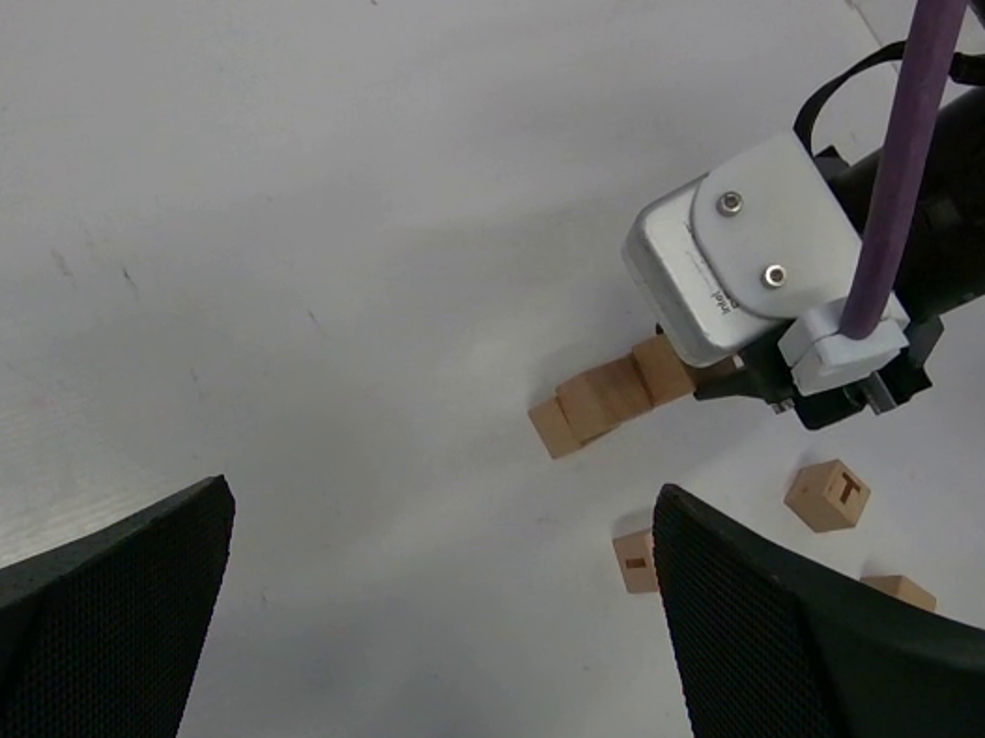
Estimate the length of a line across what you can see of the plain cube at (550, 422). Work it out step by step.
True span ≈ 2.9 cm
Edge pixels: (541, 404), (567, 453)
Apparent span = sqrt((567 - 541)^2 + (453 - 404)^2) = 55 px
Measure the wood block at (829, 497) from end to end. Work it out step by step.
True span ≈ 4.2 cm
Edge pixels: (802, 470), (855, 523)
Apparent span = sqrt((855 - 802)^2 + (523 - 470)^2) = 75 px
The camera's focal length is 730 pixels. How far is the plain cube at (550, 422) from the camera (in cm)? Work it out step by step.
Depth = focal length * true span / apparent span = 730 * 2.9 / 55 = 38.5 cm
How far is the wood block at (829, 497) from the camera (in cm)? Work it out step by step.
Depth = focal length * true span / apparent span = 730 * 4.2 / 75 = 40.9 cm
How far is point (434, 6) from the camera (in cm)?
44.4
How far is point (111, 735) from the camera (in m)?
0.101
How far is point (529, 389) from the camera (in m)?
0.399
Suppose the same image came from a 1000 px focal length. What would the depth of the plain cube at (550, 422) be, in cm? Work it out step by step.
Depth = focal length * true span / apparent span = 1000 * 2.9 / 55 = 52.7 cm
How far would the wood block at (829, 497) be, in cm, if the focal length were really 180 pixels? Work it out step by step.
Depth = focal length * true span / apparent span = 180 * 4.2 / 75 = 10.1 cm
